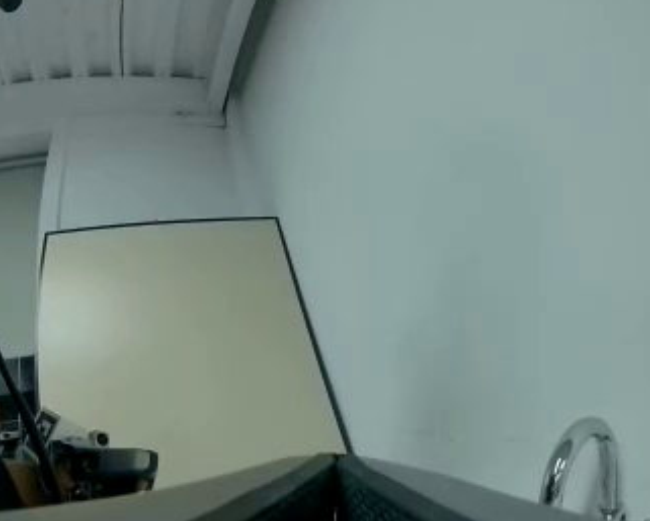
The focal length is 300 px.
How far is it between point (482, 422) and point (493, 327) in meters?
0.189

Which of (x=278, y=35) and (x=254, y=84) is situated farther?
(x=254, y=84)

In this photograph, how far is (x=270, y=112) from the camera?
4.569ft

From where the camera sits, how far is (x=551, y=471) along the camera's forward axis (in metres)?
0.216

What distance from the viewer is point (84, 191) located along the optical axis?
1.384 m

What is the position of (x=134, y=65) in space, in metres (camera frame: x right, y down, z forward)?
(-1.138, -1.197, 1.581)

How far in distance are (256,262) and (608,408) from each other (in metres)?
1.117

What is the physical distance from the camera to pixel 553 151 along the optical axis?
38.2cm

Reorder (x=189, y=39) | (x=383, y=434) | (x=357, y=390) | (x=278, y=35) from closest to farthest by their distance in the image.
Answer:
1. (x=383, y=434)
2. (x=357, y=390)
3. (x=278, y=35)
4. (x=189, y=39)

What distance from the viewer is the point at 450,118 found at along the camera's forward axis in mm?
549

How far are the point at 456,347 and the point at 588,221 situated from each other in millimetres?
325

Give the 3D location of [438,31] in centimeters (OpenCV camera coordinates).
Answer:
(22.4, -48.3, 55.2)

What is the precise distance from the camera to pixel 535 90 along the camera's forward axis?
1.300ft

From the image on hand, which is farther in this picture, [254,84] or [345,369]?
[254,84]

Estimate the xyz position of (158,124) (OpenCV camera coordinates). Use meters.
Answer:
(-1.000, -0.840, 1.715)

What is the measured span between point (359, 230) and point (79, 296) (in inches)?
36.23

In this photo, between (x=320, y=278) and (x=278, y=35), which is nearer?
(x=320, y=278)

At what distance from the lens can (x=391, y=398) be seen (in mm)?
723

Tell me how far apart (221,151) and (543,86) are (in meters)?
1.760

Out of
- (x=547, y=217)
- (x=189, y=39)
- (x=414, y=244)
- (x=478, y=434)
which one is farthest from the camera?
(x=189, y=39)

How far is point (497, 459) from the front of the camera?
0.445 meters

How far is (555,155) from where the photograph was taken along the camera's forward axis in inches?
14.93

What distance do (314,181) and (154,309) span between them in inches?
26.80
